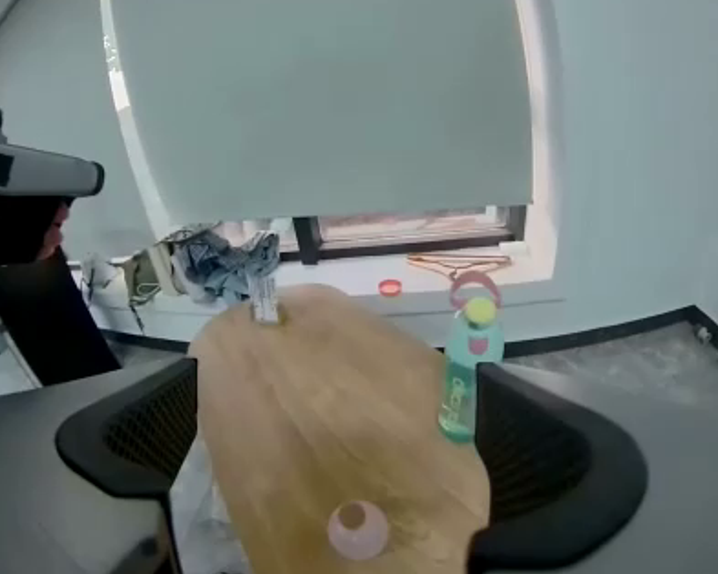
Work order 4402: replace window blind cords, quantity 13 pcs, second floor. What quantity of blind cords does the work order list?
13 pcs
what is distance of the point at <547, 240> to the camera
88.0 centimetres
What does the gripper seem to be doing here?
It seems to be moving in over the wooden surface, perhaps to pick up or move one of the items on it.
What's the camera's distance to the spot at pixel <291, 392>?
56.9 centimetres
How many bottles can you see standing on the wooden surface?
There is one bottle on the wooden surface.
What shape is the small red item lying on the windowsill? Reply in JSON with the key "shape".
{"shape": "round"}
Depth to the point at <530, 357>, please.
110.6 centimetres
